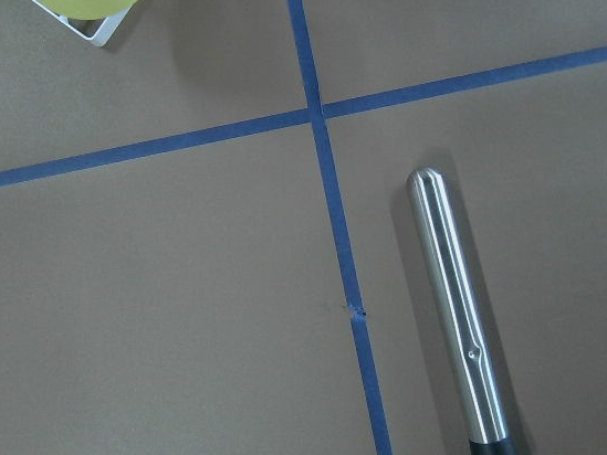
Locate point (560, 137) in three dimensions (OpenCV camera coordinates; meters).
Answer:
(0.168, -0.059, 0.330)

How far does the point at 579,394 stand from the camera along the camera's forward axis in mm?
329

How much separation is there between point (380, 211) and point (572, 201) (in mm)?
125

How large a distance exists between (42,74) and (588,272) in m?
0.391

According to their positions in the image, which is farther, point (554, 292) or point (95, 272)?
point (95, 272)

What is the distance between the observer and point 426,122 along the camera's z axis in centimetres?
33.7

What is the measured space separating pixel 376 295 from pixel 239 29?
202 mm

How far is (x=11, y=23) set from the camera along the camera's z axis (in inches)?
14.22

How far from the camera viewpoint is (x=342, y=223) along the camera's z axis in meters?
0.342

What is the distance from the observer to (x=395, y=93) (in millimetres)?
339

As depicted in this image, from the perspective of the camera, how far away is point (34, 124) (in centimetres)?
36.0

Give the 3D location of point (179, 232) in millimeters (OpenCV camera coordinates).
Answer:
(-84, 3, 351)

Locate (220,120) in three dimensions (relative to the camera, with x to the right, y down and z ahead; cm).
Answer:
(-5.6, -7.2, 34.9)

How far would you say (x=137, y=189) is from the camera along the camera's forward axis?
35.4 centimetres

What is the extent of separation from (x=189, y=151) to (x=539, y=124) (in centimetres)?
23.3

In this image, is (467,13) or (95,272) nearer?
(467,13)

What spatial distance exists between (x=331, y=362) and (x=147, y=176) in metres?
0.177

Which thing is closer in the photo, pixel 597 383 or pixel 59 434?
pixel 597 383

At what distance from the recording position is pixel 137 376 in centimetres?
35.4

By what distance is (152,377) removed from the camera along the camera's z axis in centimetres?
35.3

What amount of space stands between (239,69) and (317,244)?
0.130 m
